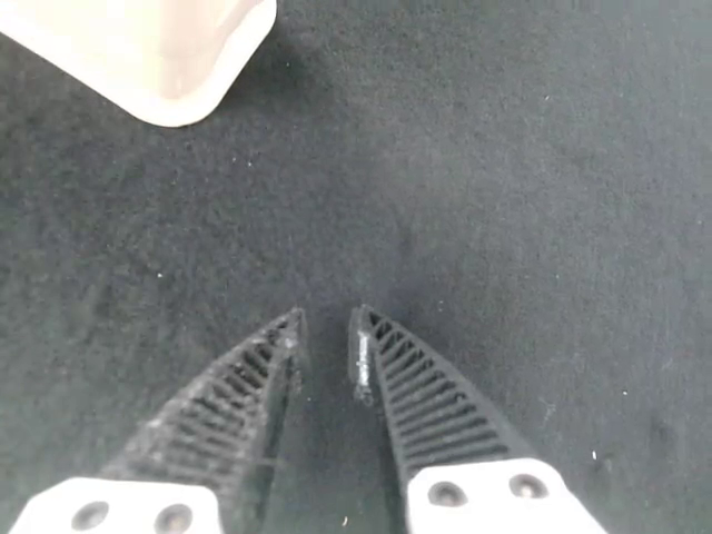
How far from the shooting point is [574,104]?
244 millimetres

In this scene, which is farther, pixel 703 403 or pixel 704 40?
pixel 704 40

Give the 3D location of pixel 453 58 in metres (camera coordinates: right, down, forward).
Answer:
(0.045, -0.087, 0.221)

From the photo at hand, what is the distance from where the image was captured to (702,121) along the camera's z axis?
280mm

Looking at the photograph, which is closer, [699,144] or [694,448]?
[694,448]

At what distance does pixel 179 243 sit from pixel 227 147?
0.124ft

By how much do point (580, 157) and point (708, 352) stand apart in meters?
0.115

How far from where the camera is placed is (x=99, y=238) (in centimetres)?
15.4

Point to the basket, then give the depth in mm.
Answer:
[157, 57], 169 mm

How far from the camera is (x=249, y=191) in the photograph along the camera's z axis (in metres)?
0.174

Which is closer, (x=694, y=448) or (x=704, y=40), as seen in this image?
(x=694, y=448)

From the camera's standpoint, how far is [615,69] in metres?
0.260

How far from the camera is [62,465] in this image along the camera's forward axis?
13.8 centimetres

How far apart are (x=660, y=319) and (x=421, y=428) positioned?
0.198m

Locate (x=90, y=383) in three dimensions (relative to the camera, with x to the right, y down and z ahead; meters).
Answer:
(-0.074, 0.036, 0.145)

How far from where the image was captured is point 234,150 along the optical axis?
17.5 centimetres

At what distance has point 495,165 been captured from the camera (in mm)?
219
